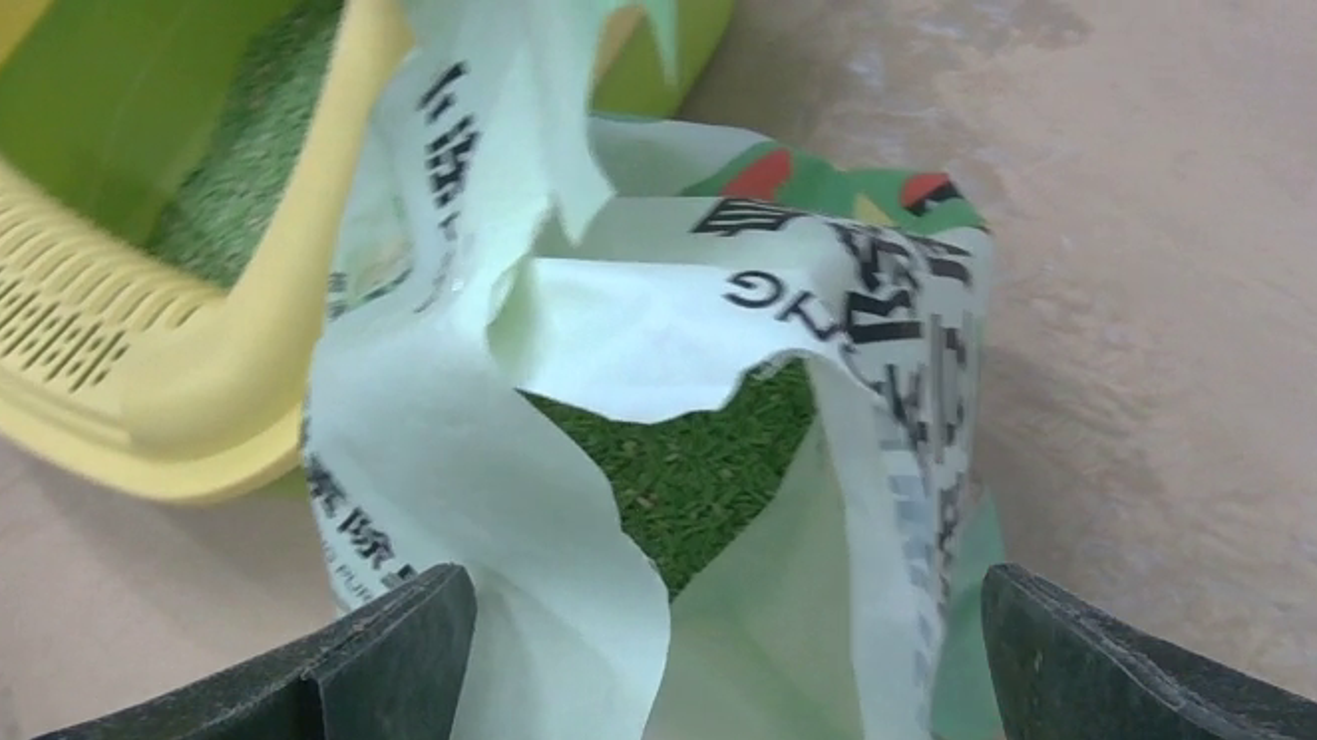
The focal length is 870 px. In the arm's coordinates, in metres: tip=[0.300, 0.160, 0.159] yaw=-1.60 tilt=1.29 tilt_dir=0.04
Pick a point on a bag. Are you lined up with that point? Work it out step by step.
Bag: at (609, 267)
Going straight down, the gripper lands at: (834, 703)
Gap right in the picture ≈ -0.003 m
Gap up in the picture ≈ 0.028 m
Picture right, in the arm's axes = (cos(yaw), sin(yaw)) = (cos(-1.60), sin(-1.60)) = (-0.029, -1.000)
Picture up, in the arm's axes = (-sin(yaw), cos(yaw)) = (1.000, -0.029)
Move = gap right · picture right + gap up · picture up = -0.003 · (-0.029, -1.000) + 0.028 · (1.000, -0.029) = (0.028, 0.002) m
Goal = tip + move = (0.300, 0.160) + (0.028, 0.002) = (0.328, 0.162) m
Distance to move = √(0.028² + 0.002²) = 0.028 m
Lined up (within 0.02 m)? 0.028 ≥ 0.02, so no
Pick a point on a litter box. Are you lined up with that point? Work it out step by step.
Litter box: at (124, 363)
Going straight down, the gripper lands at: (834, 703)
Gap right in the picture ≈ -0.211 m
Gap up in the picture ≈ 0.098 m
Picture right, in the arm's axes = (cos(yaw), sin(yaw)) = (cos(-1.60), sin(-1.60)) = (-0.029, -1.000)
Picture up, in the arm's axes = (-sin(yaw), cos(yaw)) = (1.000, -0.029)
Move = gap right · picture right + gap up · picture up = -0.211 · (-0.029, -1.000) + 0.098 · (1.000, -0.029) = (0.104, 0.208) m
Goal = tip + move = (0.300, 0.160) + (0.104, 0.208) = (0.404, 0.368) m
Distance to move = √(0.104² + 0.208²) = 0.233 m
Lined up (within 0.02 m)? 0.233 ≥ 0.02, so no
